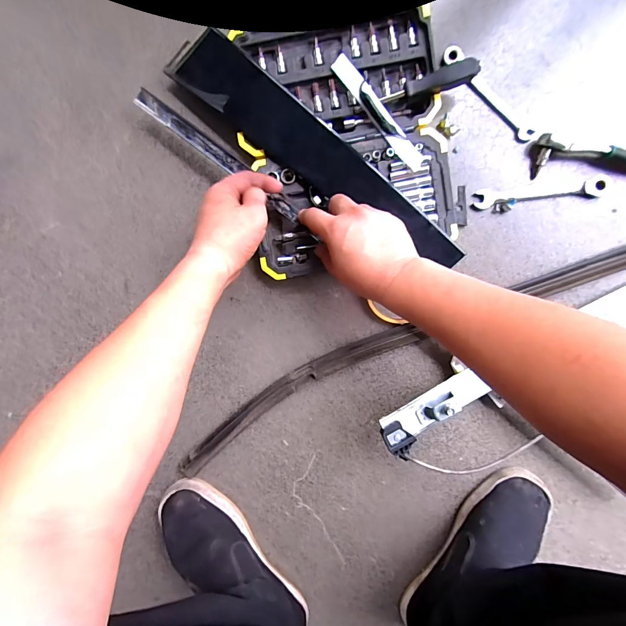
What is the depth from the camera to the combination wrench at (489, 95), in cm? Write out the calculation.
Edges: (445, 49), (534, 140)
True size across the line of sight ≈ 16.2 cm
Size in the image = √((534 - 445)² + (140 - 49)²) = 127 px
Focal length ≈ 340 px
Distance = focal length × true size / size in the image = 340 × 16.2 / 127 = 43.4 cm
